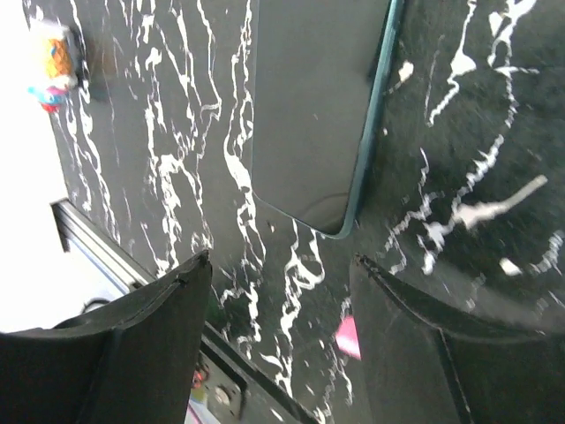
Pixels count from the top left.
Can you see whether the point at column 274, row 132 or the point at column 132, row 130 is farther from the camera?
point at column 132, row 130
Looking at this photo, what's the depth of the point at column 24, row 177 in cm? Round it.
47
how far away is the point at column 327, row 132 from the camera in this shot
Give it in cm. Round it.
17
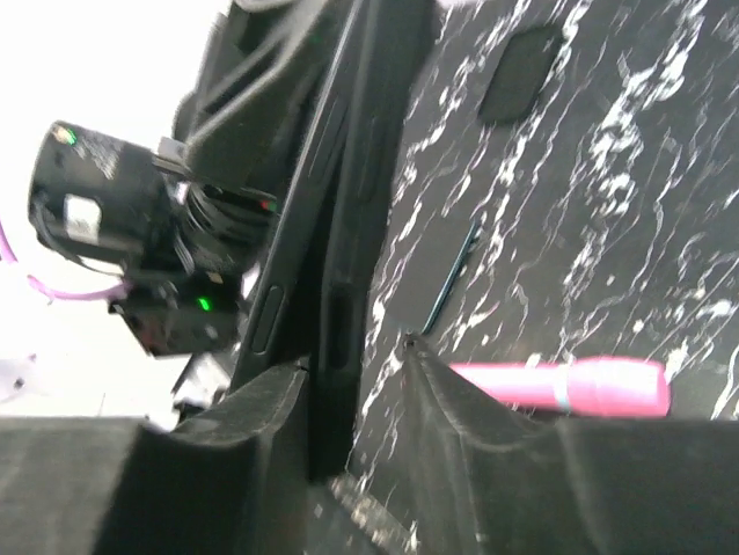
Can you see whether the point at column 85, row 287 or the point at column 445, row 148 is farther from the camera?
point at column 445, row 148
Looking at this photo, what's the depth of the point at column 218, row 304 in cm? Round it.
27
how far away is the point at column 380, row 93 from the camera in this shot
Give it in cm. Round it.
10
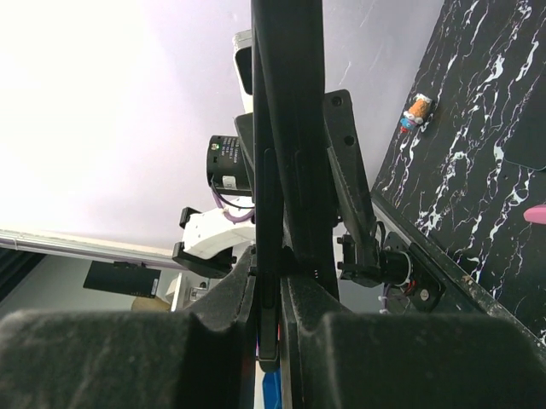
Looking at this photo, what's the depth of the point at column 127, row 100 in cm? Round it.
73
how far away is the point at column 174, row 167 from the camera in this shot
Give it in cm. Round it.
80
